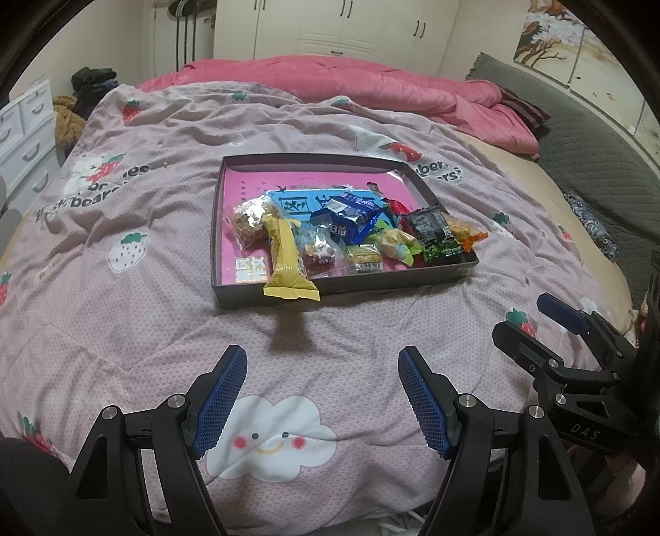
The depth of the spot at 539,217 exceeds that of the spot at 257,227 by 7.4 in.
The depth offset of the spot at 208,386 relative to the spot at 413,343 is -5.9 in.
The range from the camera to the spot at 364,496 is 5.8 in.
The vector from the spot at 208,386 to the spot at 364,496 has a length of 6.5 in.
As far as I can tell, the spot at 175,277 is 8.5 in from the camera.
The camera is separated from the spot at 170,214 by 10.5 in.
